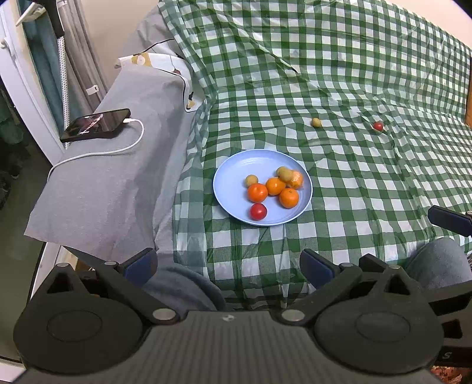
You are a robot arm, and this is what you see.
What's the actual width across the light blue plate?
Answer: 19.8 cm
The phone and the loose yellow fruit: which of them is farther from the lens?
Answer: the loose yellow fruit
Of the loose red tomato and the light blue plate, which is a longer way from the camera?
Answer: the loose red tomato
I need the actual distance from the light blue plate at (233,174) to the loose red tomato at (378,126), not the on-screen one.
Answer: 48.2 cm
